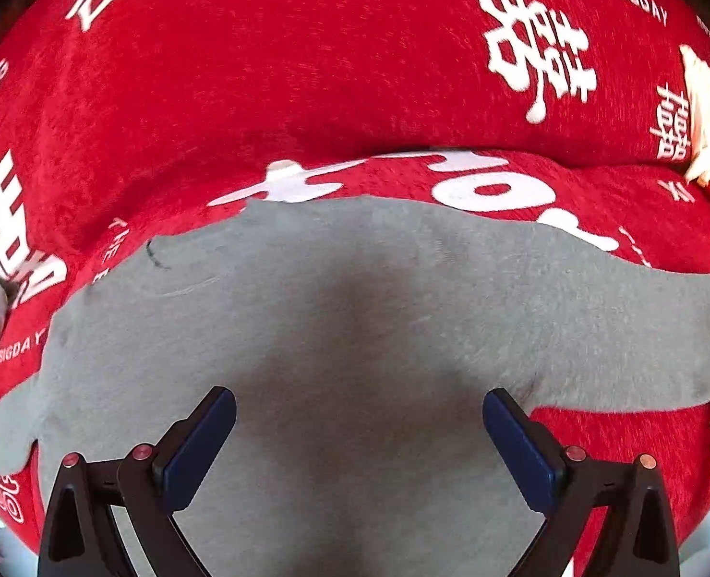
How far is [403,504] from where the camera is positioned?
11.4 centimetres

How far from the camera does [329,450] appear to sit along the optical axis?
0.134m

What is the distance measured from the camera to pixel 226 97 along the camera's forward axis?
0.210 metres

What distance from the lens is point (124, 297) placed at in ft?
0.724

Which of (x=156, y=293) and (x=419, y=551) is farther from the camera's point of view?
(x=156, y=293)

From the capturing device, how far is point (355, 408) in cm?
14.5

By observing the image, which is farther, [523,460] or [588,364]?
[588,364]

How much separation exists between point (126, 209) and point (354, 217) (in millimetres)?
300

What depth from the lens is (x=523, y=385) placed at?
136mm

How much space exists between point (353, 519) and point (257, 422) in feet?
0.243

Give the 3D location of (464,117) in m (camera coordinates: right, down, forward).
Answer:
(0.112, -0.178, 0.255)

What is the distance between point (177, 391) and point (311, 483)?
10.6 cm

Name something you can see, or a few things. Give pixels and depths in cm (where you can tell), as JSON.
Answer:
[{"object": "grey knit garment", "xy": [355, 341], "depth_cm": 16.8}, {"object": "red sofa seat", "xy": [643, 447]}]

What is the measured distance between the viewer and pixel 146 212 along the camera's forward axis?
0.304 metres

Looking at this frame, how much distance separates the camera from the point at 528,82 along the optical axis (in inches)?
8.60

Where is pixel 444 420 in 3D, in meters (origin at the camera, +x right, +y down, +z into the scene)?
(0.046, 0.067, 0.135)

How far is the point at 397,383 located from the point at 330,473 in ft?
0.194

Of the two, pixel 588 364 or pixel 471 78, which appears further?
pixel 471 78
